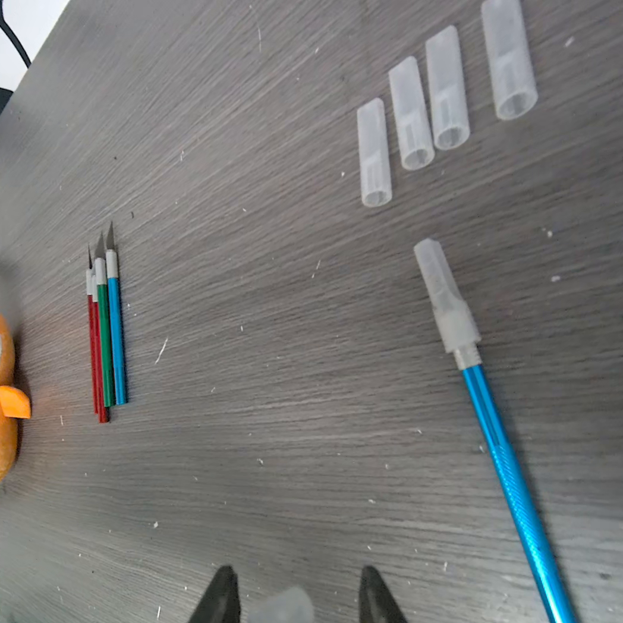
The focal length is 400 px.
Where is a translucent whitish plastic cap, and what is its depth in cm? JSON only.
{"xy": [409, 107], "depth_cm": 16.1}
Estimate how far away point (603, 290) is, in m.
0.126
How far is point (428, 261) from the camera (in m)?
0.151
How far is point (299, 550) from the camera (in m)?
0.203
